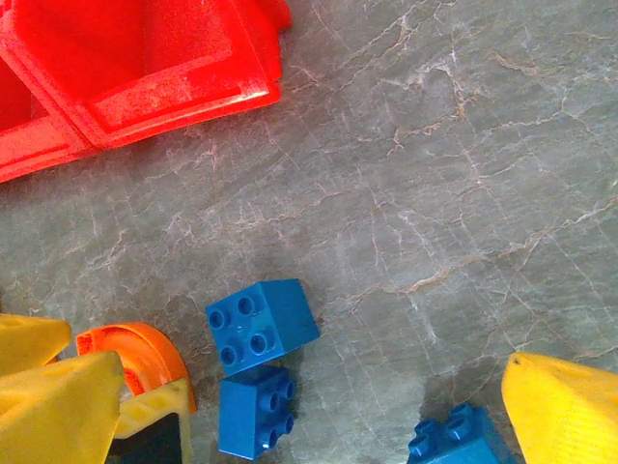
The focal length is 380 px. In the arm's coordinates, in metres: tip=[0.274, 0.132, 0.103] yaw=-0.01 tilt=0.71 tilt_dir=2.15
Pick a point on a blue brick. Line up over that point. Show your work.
Blue brick: at (263, 323)
Spot straight below the gripper: (396, 325)
Gap right in the image ≈ -0.047 m
Gap up in the image ≈ 0.004 m
Image right, in the arm's axes = (cos(yaw), sin(yaw)) = (cos(-0.01), sin(-0.01)) = (1.000, -0.010)
Image up, in the arm's axes = (-sin(yaw), cos(yaw)) = (0.010, 1.000)
Move = gap right × image right + gap up × image up = -0.047 × (1.000, -0.010) + 0.004 × (0.010, 1.000) = (-0.047, 0.004) m
Goal = tip + move = (0.274, 0.132) + (-0.047, 0.004) = (0.227, 0.136) m
Distance to move = √((-0.047)² + 0.004²) = 0.047 m
Already lined up (within 0.02 m)? 0.047 ≥ 0.02, so no
